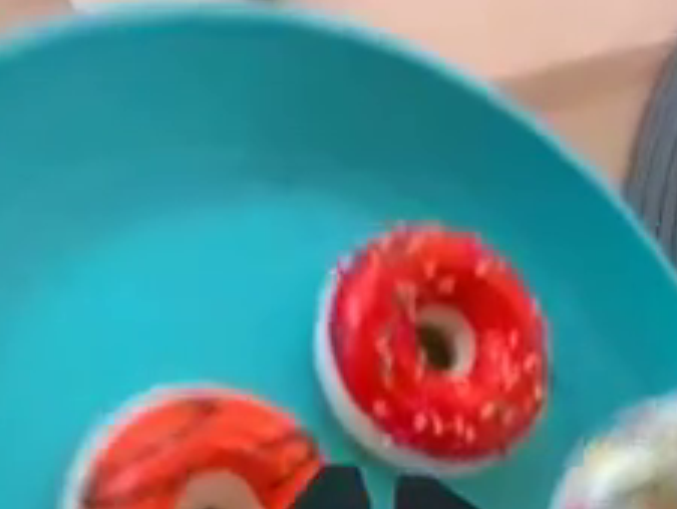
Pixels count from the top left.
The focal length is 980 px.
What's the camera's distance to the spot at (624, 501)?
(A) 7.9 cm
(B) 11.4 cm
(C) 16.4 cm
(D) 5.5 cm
(C)
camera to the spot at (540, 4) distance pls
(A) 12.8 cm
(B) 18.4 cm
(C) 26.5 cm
(C)
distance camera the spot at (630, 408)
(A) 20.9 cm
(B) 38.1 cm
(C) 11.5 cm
(A)
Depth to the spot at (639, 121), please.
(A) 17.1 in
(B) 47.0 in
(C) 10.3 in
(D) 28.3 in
(C)
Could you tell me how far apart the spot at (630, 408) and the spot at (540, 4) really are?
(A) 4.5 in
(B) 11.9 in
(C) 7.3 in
(A)
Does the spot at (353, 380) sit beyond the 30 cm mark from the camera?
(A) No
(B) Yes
(A)
